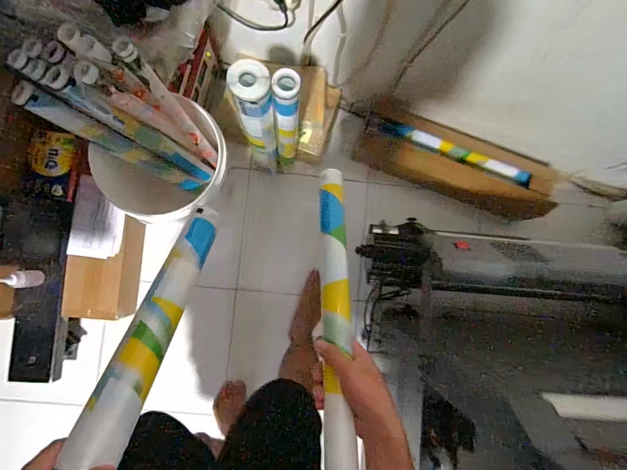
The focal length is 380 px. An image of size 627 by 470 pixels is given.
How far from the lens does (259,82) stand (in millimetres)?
670

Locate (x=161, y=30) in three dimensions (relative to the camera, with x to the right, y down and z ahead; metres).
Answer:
(-0.303, -0.408, 0.755)

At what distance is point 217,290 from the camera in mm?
1223

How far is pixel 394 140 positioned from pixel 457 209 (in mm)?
314

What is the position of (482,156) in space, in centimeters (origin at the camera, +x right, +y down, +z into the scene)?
(52.3, -24.4, 117.7)

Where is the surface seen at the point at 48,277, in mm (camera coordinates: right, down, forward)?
(-726, 118, 1040)

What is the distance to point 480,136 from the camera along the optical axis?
1158 mm

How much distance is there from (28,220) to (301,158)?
2.511ft

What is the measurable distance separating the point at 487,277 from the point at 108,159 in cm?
89.8

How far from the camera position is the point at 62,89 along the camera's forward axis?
70.9cm

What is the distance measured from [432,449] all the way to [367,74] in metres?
0.966

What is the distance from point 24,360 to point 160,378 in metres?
0.357

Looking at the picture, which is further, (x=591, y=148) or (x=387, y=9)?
(x=591, y=148)

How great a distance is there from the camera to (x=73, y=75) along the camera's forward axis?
677 mm

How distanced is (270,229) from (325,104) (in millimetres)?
432

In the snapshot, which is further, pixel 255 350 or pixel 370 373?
pixel 255 350

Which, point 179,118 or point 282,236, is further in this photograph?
point 282,236

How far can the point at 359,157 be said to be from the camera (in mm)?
1265

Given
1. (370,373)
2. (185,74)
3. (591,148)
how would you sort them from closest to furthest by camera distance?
(370,373) → (185,74) → (591,148)

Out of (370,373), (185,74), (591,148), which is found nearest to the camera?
(370,373)

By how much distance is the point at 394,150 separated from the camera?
1236 millimetres

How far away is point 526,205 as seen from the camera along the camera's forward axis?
46.09 inches

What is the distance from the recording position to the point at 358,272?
48.94 inches
